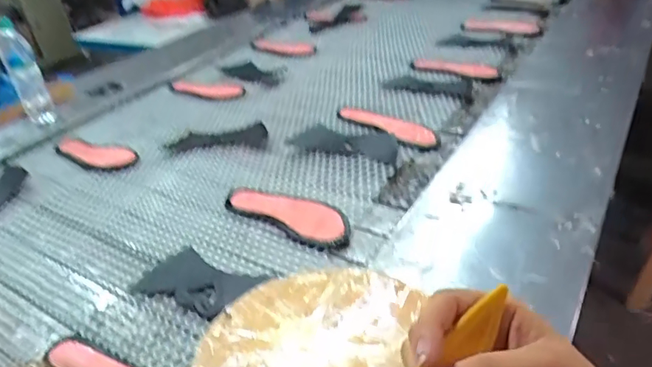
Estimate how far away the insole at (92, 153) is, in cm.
99.2
